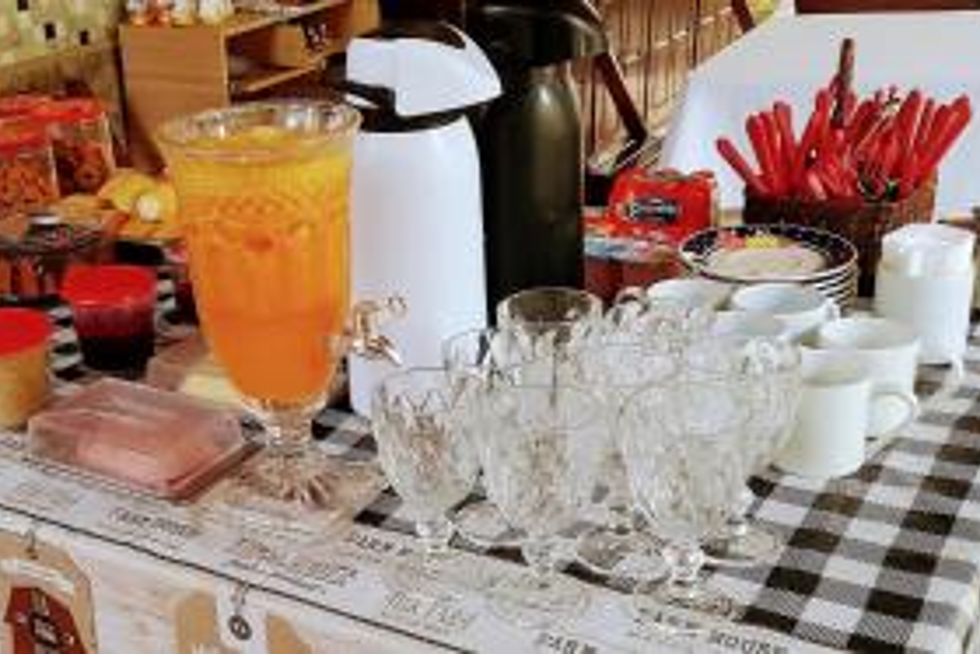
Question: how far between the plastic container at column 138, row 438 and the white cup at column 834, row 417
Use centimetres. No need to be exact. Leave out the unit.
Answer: 54

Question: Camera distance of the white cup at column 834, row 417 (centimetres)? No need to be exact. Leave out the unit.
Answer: 144

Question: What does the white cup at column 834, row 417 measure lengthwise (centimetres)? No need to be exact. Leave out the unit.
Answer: 9

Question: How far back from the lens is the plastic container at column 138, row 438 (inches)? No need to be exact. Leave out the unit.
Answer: 62

